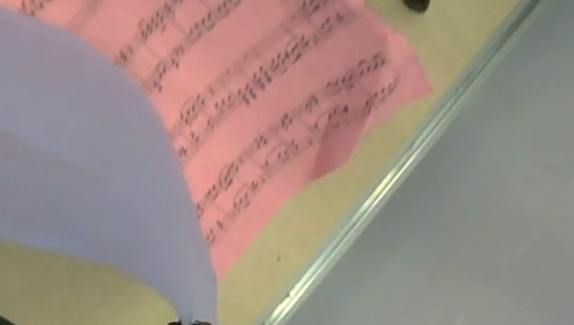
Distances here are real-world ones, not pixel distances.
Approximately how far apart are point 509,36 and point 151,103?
307mm

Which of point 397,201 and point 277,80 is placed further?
point 397,201

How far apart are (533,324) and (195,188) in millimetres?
223

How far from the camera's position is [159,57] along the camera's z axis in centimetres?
34.0

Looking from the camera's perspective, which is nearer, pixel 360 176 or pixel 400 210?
pixel 360 176

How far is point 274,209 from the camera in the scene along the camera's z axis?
414 millimetres

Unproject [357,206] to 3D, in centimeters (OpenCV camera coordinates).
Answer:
(5.1, 3.4, 46.4)

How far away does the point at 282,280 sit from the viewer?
1.428 feet

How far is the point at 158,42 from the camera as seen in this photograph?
0.338m

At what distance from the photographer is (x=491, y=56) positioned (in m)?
0.505

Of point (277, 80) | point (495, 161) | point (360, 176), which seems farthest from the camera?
point (495, 161)

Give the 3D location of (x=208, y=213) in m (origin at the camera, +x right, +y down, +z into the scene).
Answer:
(-0.052, 0.033, 0.385)

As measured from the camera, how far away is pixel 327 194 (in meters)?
0.436

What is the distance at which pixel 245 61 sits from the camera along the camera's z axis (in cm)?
37.0

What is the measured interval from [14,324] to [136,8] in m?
0.197

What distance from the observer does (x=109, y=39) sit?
323mm

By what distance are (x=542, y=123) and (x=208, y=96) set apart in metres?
0.262
